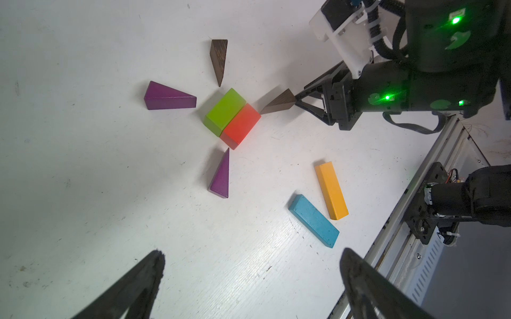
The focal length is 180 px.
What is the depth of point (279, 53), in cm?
35.1
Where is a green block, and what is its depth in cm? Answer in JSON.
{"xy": [221, 115], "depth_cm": 25.0}
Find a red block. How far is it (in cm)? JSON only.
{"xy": [237, 130], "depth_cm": 25.4}
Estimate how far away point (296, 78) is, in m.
0.353
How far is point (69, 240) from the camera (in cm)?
19.2
